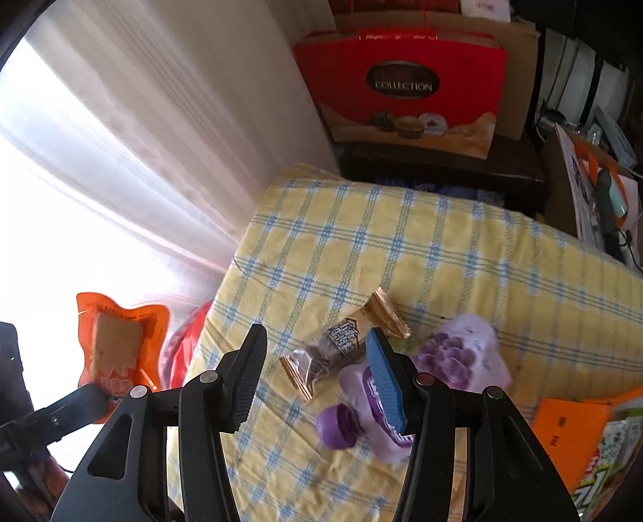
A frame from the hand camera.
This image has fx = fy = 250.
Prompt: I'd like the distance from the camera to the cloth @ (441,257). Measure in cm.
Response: 16.2 cm

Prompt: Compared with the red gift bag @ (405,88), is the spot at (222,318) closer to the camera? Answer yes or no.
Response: yes

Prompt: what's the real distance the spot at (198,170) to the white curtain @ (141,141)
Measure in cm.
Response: 6.0 cm

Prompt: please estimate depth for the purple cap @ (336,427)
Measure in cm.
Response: 12.3 cm

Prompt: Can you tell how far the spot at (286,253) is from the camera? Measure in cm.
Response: 21.1 cm

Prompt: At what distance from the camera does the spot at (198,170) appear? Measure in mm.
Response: 184 mm

